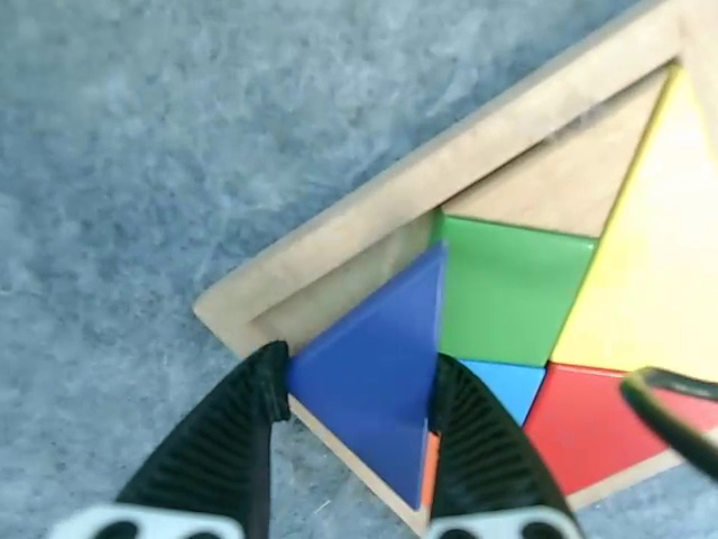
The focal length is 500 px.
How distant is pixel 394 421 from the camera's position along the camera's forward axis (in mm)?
117

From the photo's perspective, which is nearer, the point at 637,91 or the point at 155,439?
the point at 637,91

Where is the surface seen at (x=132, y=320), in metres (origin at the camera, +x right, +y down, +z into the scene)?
(-0.057, 0.012, 0.122)

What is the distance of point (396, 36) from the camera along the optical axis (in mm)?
97

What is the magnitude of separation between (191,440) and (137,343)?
46 mm

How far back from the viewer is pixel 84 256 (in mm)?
114

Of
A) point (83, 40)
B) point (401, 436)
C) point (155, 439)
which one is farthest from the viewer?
point (155, 439)

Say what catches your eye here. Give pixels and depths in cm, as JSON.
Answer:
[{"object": "dark blue triangle", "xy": [376, 372], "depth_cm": 11.1}, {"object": "square wooden tray", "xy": [338, 240], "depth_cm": 10.8}]

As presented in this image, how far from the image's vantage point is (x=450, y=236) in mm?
108

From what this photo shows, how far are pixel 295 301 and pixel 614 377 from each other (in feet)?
0.270

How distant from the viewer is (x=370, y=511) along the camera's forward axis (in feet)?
0.525

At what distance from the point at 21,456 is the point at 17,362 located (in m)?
0.033

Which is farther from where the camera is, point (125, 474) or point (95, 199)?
point (125, 474)

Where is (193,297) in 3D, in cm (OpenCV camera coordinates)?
(-4.2, 0.7, 12.0)

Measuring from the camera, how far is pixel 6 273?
0.375ft

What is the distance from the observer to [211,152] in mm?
105

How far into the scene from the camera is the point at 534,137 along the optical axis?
0.100 metres

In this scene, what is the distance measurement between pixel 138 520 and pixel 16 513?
11.3cm
